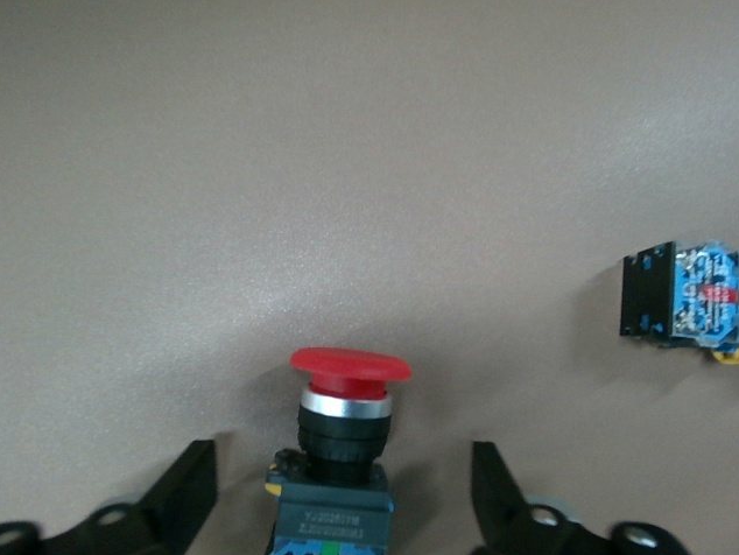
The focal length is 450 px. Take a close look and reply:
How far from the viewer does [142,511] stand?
4.48 inches

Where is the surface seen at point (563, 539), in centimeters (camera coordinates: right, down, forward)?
(4.2, 5.7, 9.7)

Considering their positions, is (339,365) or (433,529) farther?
(433,529)

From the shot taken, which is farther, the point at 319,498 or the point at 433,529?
the point at 433,529

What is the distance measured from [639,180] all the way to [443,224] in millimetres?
86

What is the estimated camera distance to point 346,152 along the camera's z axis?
6.86 inches

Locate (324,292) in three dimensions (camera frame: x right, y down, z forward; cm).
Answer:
(-1.6, 0.5, 16.5)

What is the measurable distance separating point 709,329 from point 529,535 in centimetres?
10.2

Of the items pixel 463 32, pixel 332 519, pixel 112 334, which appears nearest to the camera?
pixel 332 519

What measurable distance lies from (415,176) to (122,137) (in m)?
0.110

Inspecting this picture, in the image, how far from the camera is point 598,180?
18.3 cm

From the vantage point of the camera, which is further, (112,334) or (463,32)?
(463,32)

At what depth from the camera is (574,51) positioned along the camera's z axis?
0.625ft

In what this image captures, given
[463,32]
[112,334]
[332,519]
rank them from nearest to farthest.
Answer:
[332,519] < [112,334] < [463,32]

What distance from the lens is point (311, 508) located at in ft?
0.417

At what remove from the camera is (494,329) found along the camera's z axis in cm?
16.9

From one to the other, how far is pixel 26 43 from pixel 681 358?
0.277m

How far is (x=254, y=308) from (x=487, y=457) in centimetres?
9.2

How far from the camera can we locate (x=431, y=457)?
16.0 cm

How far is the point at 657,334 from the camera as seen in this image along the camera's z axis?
15.4 centimetres

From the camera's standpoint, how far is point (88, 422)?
15.1cm

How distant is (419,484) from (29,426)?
133mm

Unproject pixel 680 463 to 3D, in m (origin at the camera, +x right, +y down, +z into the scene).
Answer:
(0.118, 0.071, 0.168)
